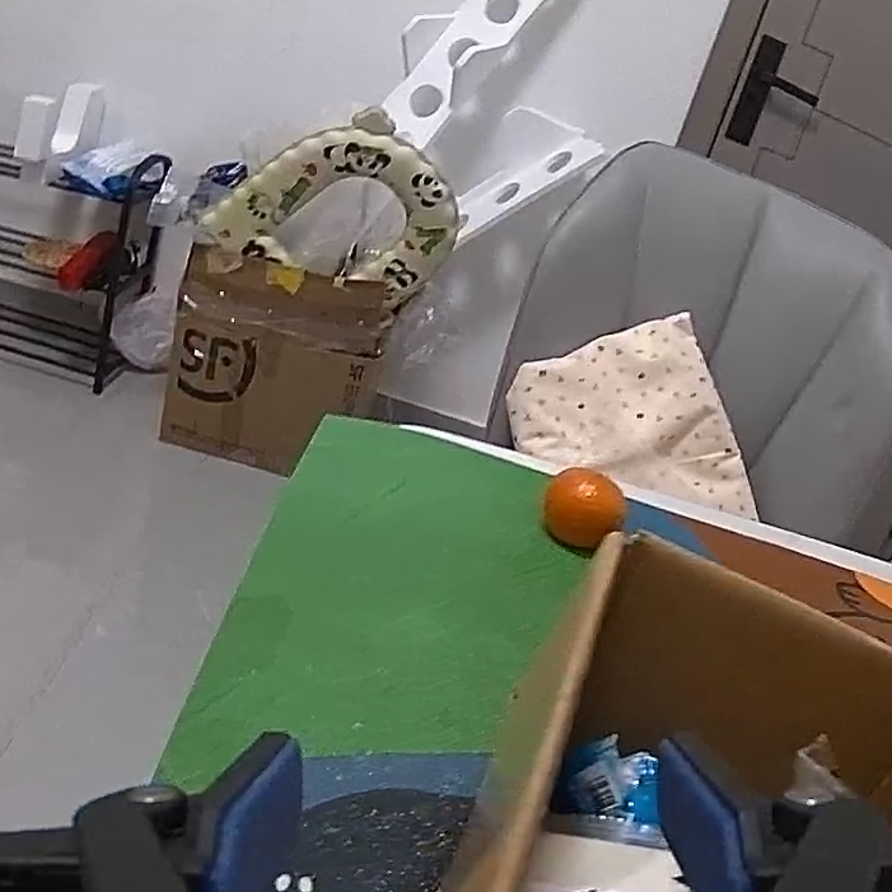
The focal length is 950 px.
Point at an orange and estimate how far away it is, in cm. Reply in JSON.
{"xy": [579, 507], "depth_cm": 48.6}
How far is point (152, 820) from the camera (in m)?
0.096
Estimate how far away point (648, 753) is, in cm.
30.7
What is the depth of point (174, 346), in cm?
171.7
